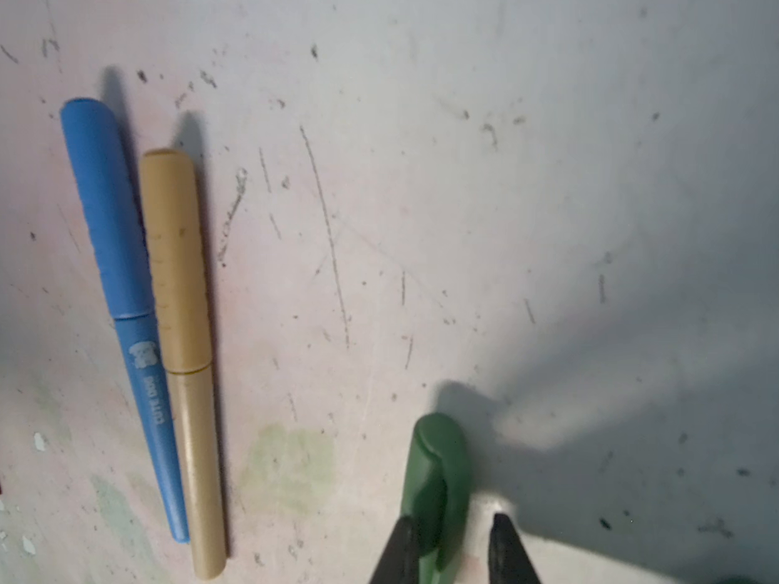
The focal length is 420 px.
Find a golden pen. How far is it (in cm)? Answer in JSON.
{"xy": [168, 171], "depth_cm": 10.9}
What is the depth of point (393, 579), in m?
0.074
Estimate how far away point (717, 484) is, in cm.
7.9
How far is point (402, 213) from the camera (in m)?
0.095
